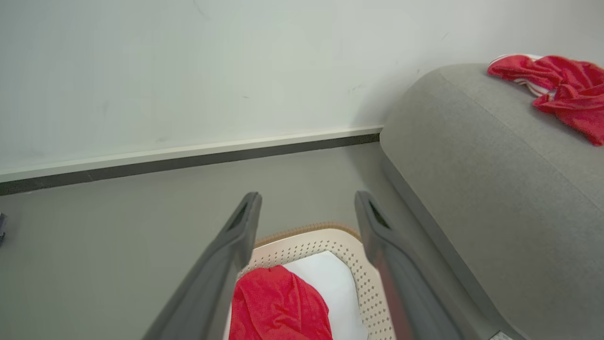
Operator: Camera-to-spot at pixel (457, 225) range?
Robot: 45.1 cm
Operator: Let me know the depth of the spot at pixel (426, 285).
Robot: 6.2 cm
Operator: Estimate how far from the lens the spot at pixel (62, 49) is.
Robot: 34.8 cm
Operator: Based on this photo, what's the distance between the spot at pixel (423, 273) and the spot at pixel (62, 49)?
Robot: 56.4 cm
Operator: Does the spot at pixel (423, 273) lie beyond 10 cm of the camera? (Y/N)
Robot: N
